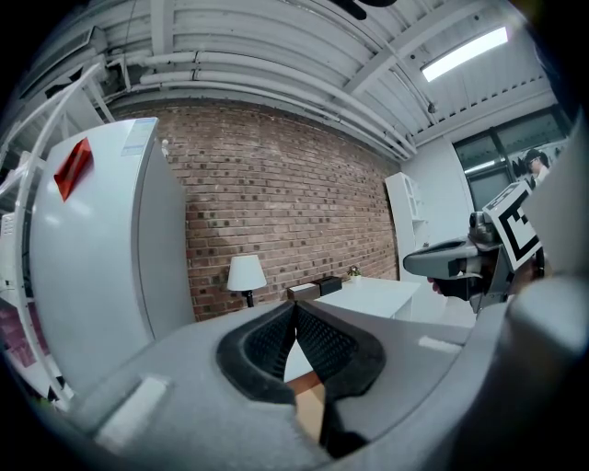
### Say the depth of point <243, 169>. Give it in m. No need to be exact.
0.94 metres from the camera.

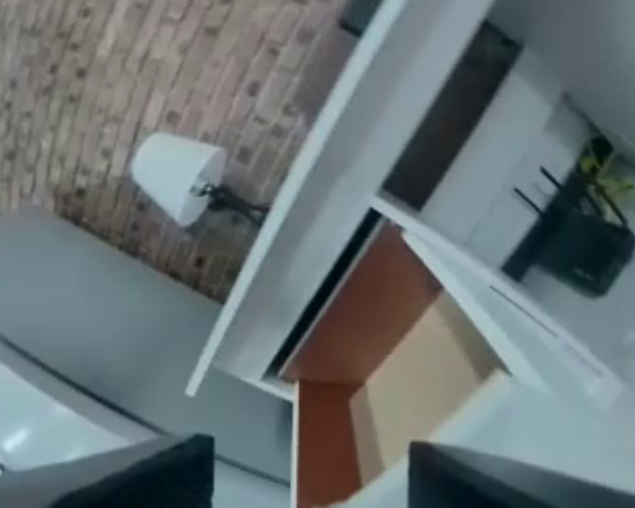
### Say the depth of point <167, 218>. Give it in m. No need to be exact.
0.93 metres from the camera.

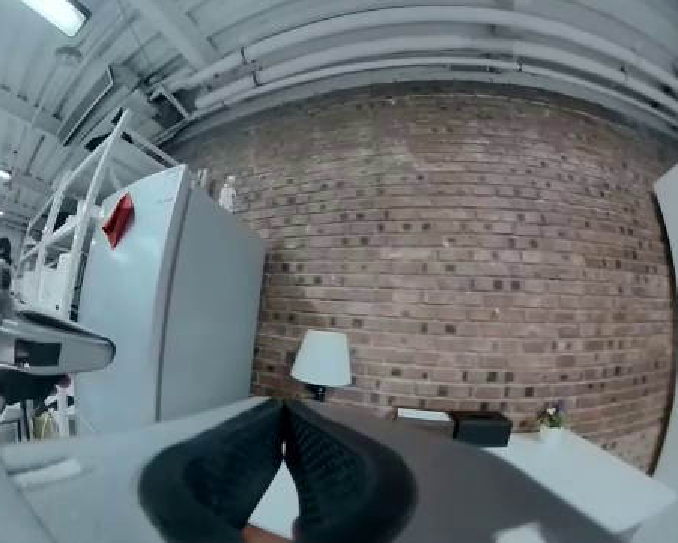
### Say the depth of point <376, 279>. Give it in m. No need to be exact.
0.97 metres from the camera.

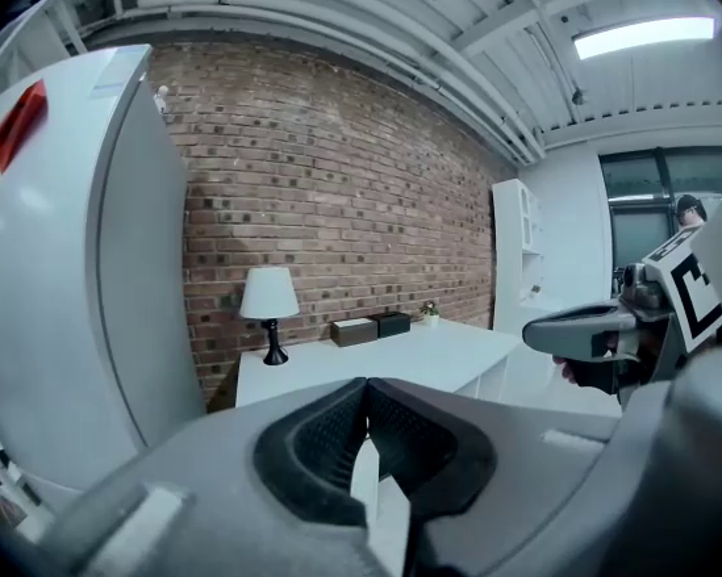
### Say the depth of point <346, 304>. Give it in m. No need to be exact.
1.02 metres from the camera.

